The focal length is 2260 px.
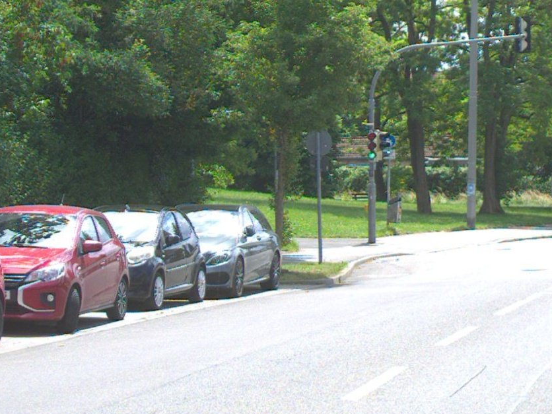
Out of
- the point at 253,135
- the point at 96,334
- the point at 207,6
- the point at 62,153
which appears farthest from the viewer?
the point at 253,135

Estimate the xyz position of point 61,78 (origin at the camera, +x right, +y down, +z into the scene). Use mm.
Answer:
(-3588, -2142, 37905)

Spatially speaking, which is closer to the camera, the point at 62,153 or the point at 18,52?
the point at 18,52

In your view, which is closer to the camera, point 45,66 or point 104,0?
point 45,66

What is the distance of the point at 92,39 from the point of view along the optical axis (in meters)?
41.1

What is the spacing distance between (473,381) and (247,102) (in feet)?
92.5

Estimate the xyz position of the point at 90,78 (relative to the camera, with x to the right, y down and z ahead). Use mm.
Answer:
(-3245, -2224, 39541)

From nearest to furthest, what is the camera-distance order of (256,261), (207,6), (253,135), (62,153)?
(256,261) < (62,153) < (207,6) < (253,135)

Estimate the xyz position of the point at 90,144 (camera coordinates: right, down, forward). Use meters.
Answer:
(-3.38, -1.12, 41.28)

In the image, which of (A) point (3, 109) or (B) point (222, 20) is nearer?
(A) point (3, 109)

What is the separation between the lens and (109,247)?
90.4 feet

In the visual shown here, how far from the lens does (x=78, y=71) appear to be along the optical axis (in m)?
37.8

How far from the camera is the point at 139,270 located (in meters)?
29.1

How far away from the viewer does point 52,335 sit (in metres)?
26.6

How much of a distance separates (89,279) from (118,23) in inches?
638

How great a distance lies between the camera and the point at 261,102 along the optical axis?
46342 mm

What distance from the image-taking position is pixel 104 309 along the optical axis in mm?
27565

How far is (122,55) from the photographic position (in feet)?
132

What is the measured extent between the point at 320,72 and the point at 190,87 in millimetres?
2462

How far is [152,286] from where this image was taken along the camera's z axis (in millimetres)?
31308

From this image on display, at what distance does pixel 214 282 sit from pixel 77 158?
7259mm

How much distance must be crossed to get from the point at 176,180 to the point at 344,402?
29.9 metres

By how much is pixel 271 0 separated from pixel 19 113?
13436 millimetres
